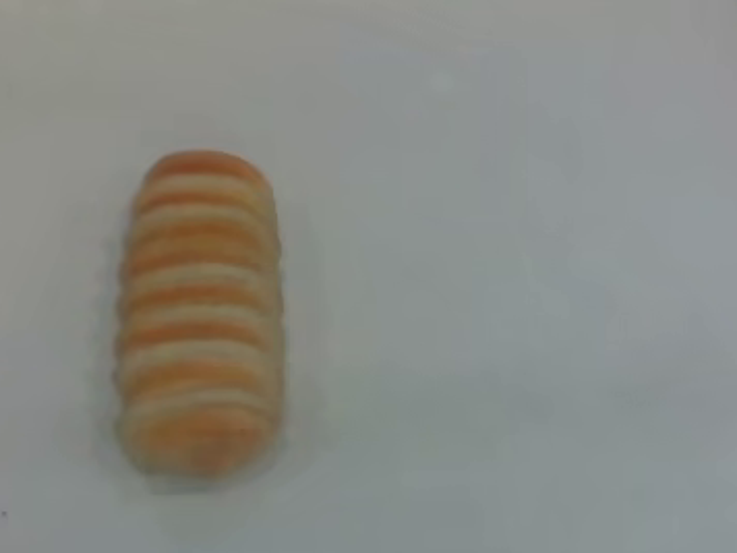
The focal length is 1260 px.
width of the bread seen at (199, 346) in scene: 2.4in.
